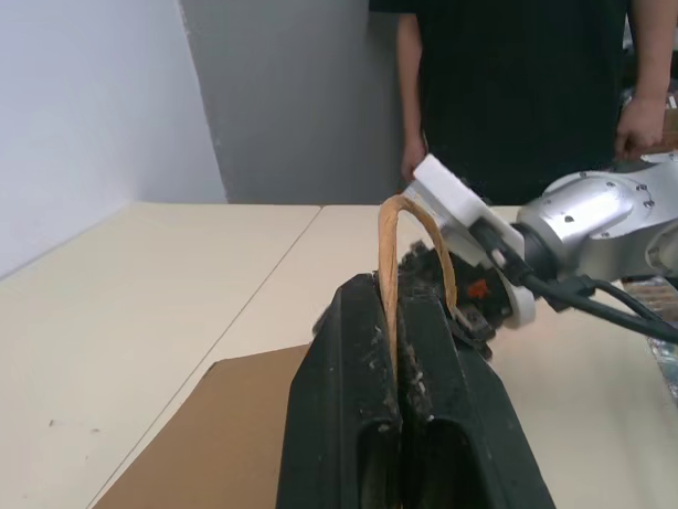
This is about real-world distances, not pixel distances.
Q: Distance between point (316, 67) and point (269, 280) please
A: That's roughly 22.3 inches.
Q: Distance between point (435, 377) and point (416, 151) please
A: That's roughly 35.2 inches.
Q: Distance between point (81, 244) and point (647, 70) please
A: That's roughly 40.2 inches.
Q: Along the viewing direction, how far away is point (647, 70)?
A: About 29.9 inches.
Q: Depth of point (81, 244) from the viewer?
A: Its depth is about 27.5 inches.
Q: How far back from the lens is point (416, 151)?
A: 35.9 inches.
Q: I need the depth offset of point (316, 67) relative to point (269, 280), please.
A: It's 14.7 inches deeper.
